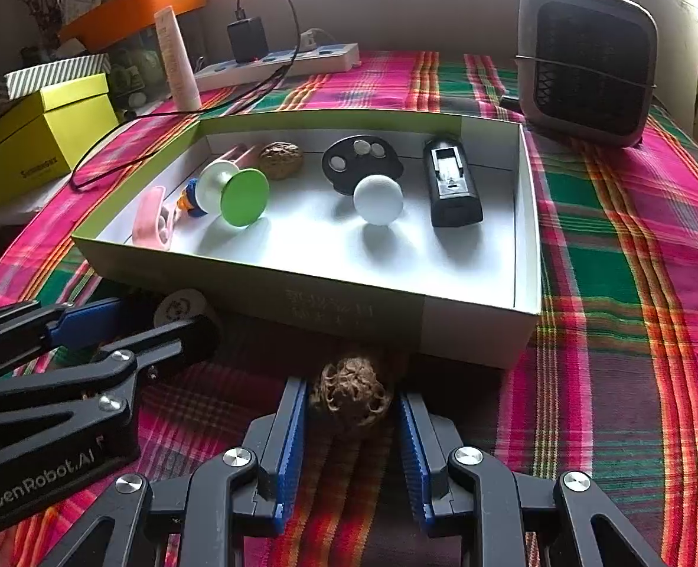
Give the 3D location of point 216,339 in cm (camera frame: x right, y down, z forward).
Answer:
(-5.4, 2.3, 14.1)

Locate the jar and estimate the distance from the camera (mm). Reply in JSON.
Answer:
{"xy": [182, 306], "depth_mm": 146}

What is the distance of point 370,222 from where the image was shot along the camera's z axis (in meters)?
0.18

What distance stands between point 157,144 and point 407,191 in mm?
286

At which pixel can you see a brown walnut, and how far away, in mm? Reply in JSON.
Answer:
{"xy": [351, 394], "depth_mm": 102}

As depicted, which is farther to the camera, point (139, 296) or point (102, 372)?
point (139, 296)

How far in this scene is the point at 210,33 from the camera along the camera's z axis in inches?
21.49

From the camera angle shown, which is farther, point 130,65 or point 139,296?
point 130,65

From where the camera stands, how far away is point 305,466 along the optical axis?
113 millimetres

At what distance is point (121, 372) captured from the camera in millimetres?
92

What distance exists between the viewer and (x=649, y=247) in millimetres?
157

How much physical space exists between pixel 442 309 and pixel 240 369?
0.09 meters

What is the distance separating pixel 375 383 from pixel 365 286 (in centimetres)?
3.1

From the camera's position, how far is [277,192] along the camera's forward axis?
221 millimetres

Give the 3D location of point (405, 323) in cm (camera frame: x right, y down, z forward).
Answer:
(1.9, 1.4, 12.4)

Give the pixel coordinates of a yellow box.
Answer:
(43, 134)

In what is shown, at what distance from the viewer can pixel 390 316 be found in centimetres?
12.4

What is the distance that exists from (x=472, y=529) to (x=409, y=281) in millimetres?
116

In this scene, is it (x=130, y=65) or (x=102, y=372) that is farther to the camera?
(x=130, y=65)

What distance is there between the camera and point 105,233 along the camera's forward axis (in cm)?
19.3
